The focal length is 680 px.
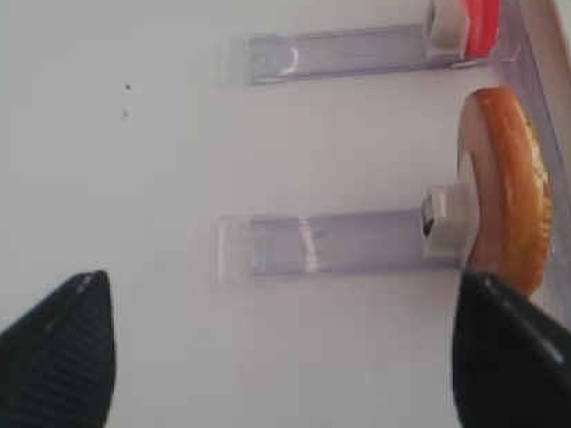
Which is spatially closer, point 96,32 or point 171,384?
point 171,384

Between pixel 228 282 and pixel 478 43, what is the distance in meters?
0.186

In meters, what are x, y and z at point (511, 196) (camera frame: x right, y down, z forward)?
(0.087, -0.007, 0.265)

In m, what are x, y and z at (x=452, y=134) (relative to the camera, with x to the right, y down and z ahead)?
(0.095, -0.045, 0.385)

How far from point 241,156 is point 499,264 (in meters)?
0.166

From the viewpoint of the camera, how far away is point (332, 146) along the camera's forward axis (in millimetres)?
389

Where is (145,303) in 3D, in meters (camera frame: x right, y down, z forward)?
(-0.073, 0.046, 0.360)

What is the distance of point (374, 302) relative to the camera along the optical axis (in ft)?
1.144

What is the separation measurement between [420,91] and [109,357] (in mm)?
315

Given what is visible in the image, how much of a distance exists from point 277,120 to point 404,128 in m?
0.075

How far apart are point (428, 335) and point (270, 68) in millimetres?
185

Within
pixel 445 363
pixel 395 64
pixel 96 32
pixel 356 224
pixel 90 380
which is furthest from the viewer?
pixel 96 32

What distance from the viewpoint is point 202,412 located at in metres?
0.335

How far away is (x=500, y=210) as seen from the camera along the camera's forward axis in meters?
0.271

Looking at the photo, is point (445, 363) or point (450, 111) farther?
point (450, 111)

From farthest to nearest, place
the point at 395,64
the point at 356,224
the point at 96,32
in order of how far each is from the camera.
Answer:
the point at 96,32 → the point at 395,64 → the point at 356,224

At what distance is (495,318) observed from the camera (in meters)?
0.103

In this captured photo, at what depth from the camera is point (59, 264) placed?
37.4 cm

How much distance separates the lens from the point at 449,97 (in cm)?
39.6

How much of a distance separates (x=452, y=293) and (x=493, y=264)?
0.207ft

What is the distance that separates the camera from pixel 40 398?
0.091 m

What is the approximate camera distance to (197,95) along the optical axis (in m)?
0.413

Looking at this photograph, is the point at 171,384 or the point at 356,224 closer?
the point at 171,384
